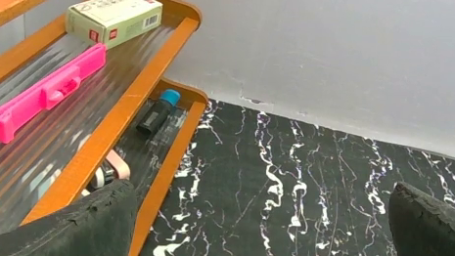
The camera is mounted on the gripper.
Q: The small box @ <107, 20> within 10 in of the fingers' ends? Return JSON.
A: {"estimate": false}
